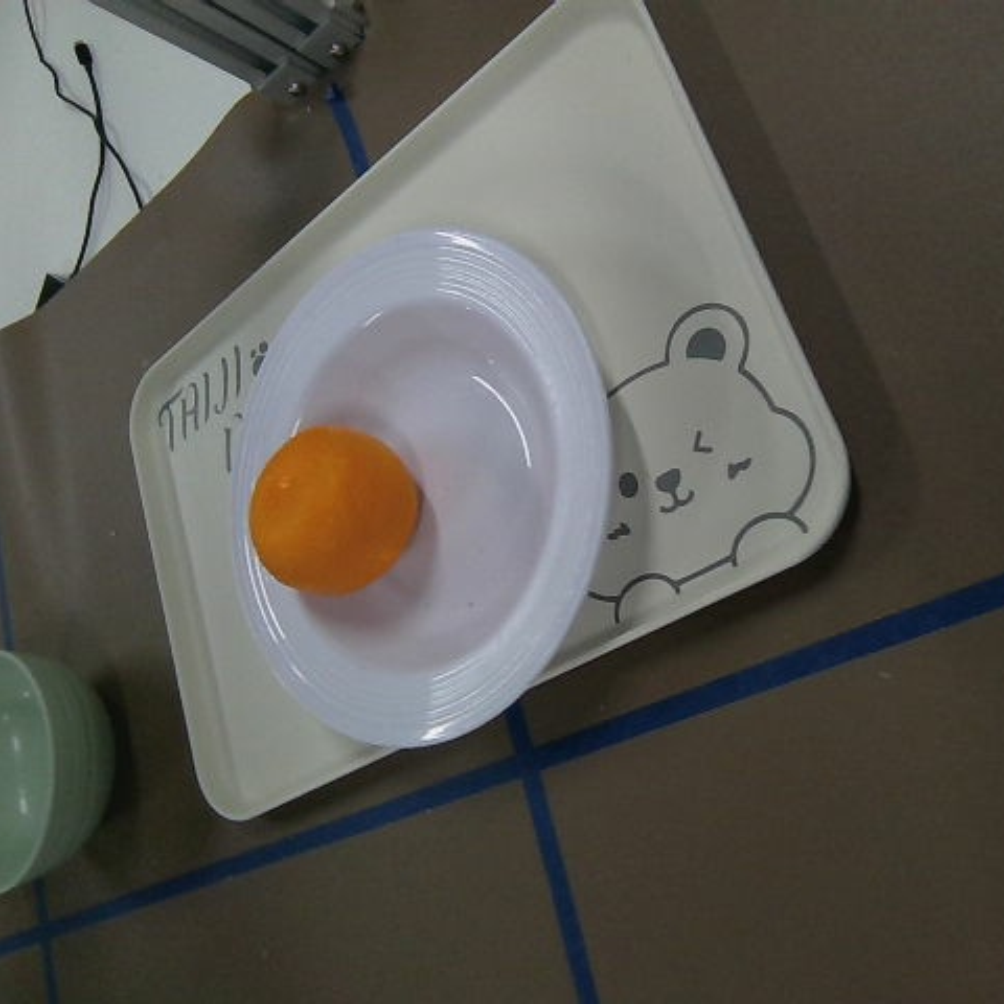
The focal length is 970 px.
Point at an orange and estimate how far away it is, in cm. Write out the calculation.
Pixel: (333, 517)
Edge pixels: (271, 572), (392, 451)
Apparent size = √((392 − 271)² + (572 − 451)²) = 171 px
Actual size ≈ 7.6 cm
Distance from the camera = focal length × actual size / apparent size = 970 × 7.6 / 171 = 43.1 cm
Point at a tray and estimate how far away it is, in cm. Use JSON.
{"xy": [569, 151], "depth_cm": 42.4}
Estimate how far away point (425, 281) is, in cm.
46.2
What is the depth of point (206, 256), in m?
0.576
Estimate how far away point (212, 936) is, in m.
0.530
